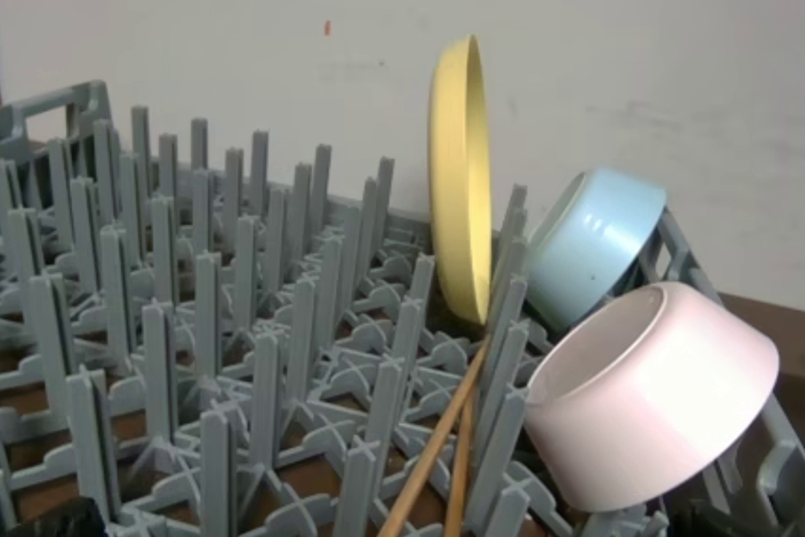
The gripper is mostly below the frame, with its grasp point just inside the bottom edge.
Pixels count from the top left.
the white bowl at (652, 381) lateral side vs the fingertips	Right
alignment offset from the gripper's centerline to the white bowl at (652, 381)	0.11 meters right, 0.06 meters down
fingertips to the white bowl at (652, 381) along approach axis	0.14 meters
